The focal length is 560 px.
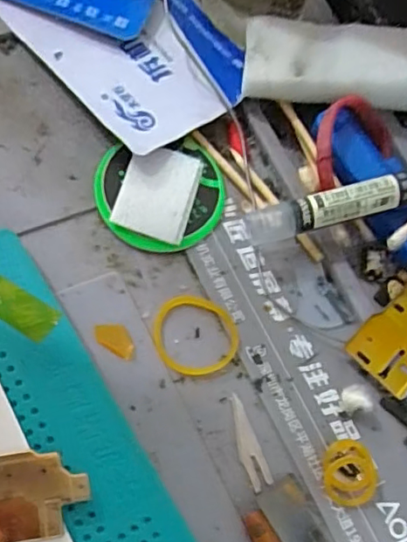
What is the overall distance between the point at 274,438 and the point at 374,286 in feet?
0.187

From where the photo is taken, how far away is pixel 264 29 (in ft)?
0.611

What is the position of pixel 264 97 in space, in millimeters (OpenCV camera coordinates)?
(18, -49, 185)

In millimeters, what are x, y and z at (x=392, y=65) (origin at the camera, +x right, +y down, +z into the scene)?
(53, -55, 179)

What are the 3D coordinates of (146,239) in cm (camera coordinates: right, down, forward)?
(-1.6, -0.7, 16.5)

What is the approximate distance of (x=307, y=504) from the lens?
0.140m

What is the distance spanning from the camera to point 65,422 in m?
0.133

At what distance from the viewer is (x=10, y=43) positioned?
0.612ft

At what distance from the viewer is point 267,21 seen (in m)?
0.187

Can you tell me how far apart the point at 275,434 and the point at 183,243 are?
0.060m

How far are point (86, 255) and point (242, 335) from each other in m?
0.050

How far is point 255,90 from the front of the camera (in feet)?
0.600

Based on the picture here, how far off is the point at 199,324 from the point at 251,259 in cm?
2.6

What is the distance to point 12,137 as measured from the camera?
0.569 ft

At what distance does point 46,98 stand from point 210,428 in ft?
0.361

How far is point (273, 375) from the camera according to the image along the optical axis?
15.4 centimetres

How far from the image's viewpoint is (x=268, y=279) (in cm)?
16.8
